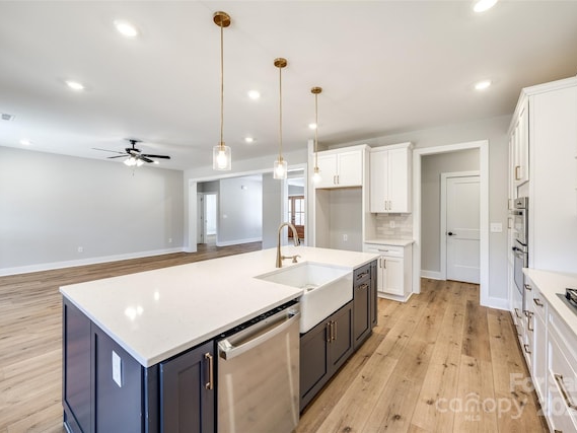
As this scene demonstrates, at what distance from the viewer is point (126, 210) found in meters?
7.15

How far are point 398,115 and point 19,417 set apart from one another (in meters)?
4.57

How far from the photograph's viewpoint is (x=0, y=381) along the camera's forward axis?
213 centimetres

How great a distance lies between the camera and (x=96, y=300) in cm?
140

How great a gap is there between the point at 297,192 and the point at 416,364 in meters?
10.1

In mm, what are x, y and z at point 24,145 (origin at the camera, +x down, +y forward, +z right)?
(-1428, 5214, -5289)

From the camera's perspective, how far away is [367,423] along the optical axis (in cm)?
166

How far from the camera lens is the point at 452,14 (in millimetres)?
1674

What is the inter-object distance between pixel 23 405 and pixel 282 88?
339 centimetres

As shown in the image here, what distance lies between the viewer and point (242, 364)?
116cm

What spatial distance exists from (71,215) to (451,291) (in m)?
8.22

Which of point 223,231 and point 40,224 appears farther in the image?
point 223,231

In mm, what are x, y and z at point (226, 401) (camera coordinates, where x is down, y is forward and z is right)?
(787, 1104, -263)

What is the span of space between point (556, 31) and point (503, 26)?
42 centimetres

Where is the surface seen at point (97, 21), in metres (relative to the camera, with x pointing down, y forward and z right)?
(-1.33, 1.77, -1.30)

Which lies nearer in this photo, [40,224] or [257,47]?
[257,47]

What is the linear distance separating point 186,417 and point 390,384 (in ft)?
5.55

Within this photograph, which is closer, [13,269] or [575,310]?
[575,310]

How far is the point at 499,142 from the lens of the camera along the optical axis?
3423 millimetres

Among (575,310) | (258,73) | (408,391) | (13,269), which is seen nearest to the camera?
(575,310)

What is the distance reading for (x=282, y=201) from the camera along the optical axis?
22.1 ft

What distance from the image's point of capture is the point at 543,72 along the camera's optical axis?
2.35 metres

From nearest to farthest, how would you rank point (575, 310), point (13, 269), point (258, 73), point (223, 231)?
1. point (575, 310)
2. point (258, 73)
3. point (13, 269)
4. point (223, 231)
